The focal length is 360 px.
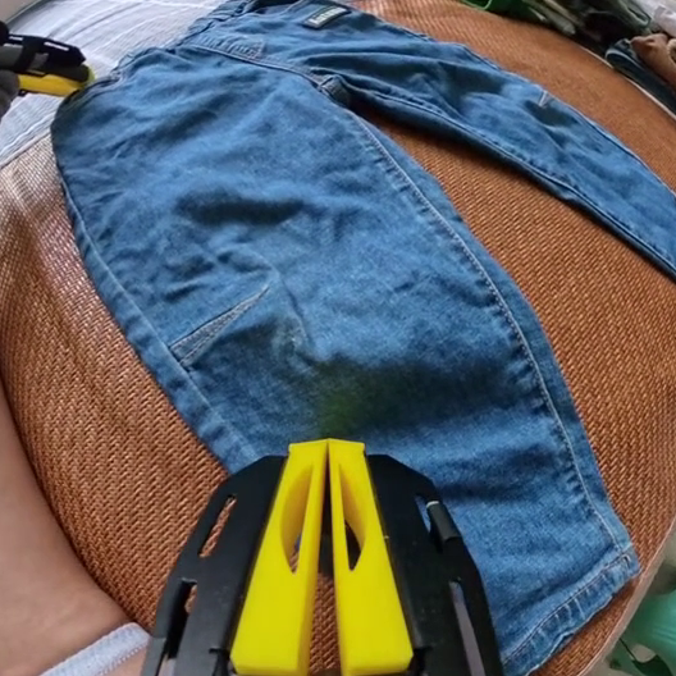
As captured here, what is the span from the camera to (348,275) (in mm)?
213

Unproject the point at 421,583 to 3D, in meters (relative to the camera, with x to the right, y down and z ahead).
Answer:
(0.018, 0.050, 0.061)

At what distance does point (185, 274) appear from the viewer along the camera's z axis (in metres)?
0.216

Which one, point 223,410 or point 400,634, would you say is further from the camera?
point 223,410

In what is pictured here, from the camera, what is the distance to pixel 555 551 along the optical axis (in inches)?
5.87

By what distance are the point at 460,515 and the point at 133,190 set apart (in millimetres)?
312

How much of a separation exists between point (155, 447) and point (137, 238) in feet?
0.470

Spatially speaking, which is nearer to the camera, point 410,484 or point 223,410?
point 410,484

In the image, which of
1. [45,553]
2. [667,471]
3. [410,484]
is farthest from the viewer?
[667,471]

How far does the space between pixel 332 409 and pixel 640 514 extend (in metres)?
0.214

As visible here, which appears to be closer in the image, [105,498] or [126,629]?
[126,629]

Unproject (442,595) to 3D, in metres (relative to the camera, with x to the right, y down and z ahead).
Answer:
(0.022, 0.051, 0.058)

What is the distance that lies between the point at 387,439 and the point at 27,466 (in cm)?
21.8

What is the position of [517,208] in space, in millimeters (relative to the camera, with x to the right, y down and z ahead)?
(136, -109, 263)

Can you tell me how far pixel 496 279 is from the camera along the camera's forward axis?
0.207 m

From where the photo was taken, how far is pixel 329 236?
228 mm

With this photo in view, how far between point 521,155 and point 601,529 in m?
0.295

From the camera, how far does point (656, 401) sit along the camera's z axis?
19.8 centimetres

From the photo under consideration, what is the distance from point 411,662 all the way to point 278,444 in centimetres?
13.3

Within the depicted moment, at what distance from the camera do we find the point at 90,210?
24.3 cm

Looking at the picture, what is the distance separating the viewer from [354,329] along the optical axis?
0.642 ft

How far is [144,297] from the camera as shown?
0.210 metres

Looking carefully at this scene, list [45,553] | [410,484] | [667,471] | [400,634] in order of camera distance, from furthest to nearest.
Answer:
1. [667,471]
2. [45,553]
3. [410,484]
4. [400,634]
